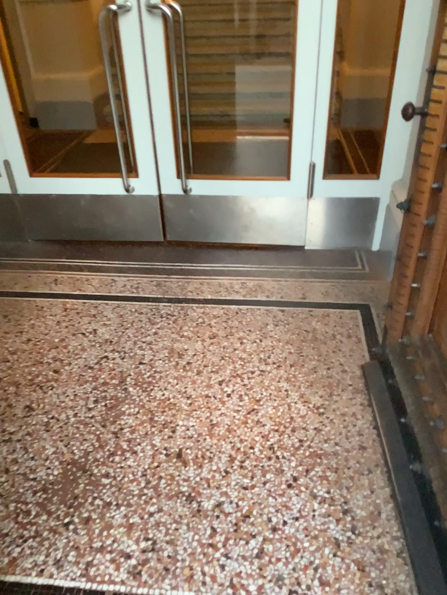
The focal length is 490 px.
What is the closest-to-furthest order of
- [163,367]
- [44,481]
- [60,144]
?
[44,481] → [163,367] → [60,144]

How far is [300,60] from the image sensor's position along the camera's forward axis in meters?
2.36

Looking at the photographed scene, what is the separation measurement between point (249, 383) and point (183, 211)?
4.20 ft

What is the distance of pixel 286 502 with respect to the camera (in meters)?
1.53

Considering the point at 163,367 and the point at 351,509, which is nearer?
the point at 351,509

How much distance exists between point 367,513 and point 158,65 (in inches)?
85.7

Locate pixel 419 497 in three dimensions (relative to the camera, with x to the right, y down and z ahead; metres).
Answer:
(0.58, 0.60, 1.44)

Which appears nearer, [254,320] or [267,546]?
[267,546]

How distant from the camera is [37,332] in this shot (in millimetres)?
2295

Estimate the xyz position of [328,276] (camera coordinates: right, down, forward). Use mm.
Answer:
(566, -77, 2627)

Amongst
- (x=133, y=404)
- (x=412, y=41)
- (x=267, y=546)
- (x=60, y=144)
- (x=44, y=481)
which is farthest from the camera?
(x=60, y=144)

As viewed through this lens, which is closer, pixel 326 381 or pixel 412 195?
pixel 412 195

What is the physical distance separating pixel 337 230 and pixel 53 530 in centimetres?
207

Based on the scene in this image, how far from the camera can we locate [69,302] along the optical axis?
249cm

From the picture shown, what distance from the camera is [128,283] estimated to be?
2625mm

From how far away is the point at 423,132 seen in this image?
4.73 feet

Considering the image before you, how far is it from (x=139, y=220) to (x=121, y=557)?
6.38ft

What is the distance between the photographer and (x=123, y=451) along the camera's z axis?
172 cm

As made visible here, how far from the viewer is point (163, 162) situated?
2.73 m

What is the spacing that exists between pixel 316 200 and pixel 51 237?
1.62m

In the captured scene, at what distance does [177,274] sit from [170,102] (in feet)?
2.97

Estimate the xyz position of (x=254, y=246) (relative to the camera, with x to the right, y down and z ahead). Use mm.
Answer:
(185, -265, 2910)

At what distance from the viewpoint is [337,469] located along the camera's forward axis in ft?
5.31
